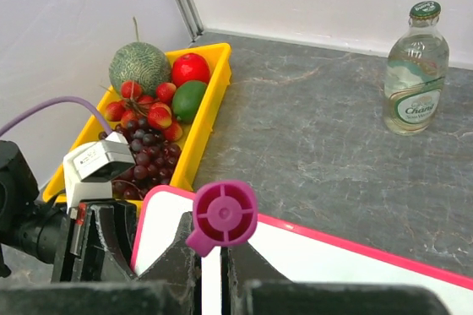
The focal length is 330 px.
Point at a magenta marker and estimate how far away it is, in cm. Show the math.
Pixel: (225, 206)
Opposite edges: (221, 181), (221, 246)
Size in the image = 246 - 181 = 65 px
Actual size: about 1.8 cm
Distance = focal length * actual size / size in the image = 330 * 1.8 / 65 = 9.1 cm
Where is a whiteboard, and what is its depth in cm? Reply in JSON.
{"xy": [312, 257], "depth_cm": 22.9}
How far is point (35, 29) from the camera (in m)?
0.612
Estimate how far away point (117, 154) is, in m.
0.309
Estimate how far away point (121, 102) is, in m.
0.612
